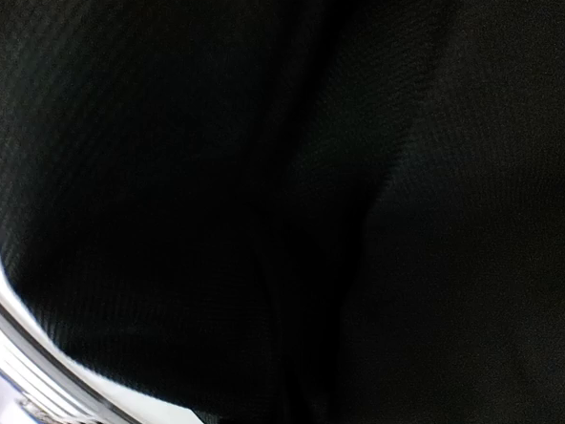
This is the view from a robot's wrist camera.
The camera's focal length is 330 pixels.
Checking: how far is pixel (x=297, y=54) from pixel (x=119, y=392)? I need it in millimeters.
214 millimeters.
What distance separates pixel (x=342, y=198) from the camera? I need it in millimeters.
93 millimeters.
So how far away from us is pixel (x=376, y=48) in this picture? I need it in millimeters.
69 millimeters.
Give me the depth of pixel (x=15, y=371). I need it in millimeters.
170 millimeters.
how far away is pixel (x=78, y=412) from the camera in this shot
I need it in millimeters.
181 millimeters.
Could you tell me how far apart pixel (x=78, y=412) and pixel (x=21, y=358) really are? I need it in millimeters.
60 millimeters.
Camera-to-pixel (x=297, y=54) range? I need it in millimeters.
70 millimeters.
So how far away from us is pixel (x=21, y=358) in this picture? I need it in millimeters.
158 millimeters.
